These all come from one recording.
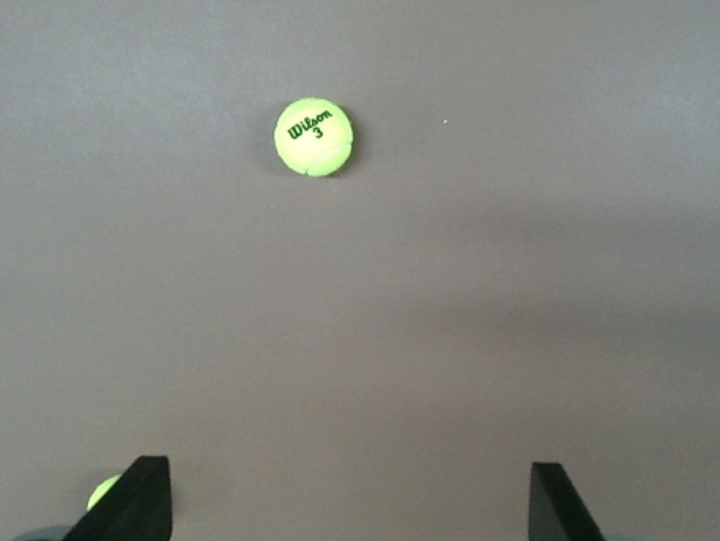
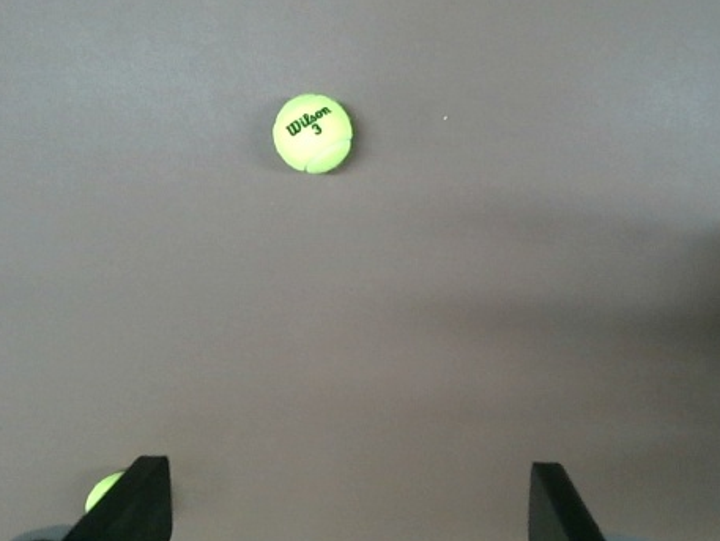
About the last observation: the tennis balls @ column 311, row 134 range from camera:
51.7 cm
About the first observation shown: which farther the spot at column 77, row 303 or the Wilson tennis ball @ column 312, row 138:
the spot at column 77, row 303
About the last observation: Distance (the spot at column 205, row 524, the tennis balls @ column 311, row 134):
43.4 cm
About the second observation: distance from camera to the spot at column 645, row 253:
59.4 cm
